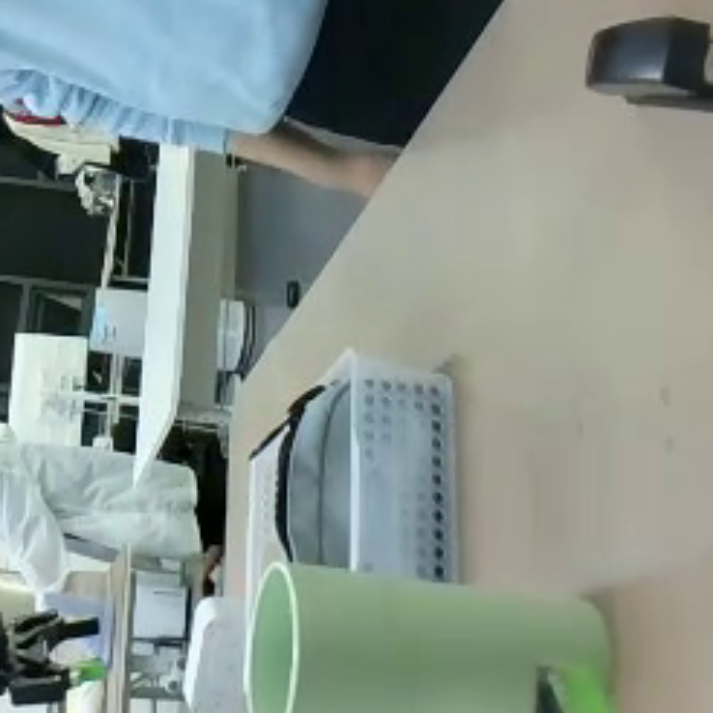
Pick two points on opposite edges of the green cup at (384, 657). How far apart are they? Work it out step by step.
Actual span ≈ 17.3 cm
Opposite edges: (247, 657), (607, 657)
Span in the image = 607 − 247 = 360 px
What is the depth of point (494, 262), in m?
0.637
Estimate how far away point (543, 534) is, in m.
0.541
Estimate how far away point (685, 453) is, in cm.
41.9
